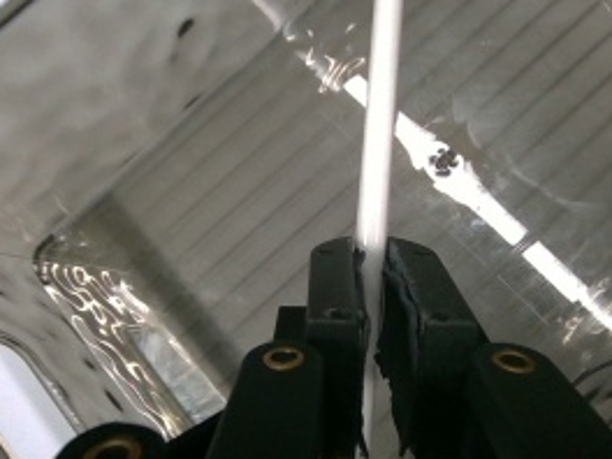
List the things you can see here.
I can see a black gripper, a thin white rod, and a shiny gray basin-like surface with bright reflections.

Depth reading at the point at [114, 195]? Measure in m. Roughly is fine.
0.18 m

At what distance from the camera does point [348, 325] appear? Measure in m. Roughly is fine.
0.07 m

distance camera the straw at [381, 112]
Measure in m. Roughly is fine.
0.10 m

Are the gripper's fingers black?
Yes, the gripper's fingers are black.

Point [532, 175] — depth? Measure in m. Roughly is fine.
0.16 m

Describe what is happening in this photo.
A black two-fingered gripper is holding a thin white rod upright in the frame. Below it is a shiny gray surface with parallel lines and a bright strip of reflected light, and it looks like the inside of a metal sink or basin.

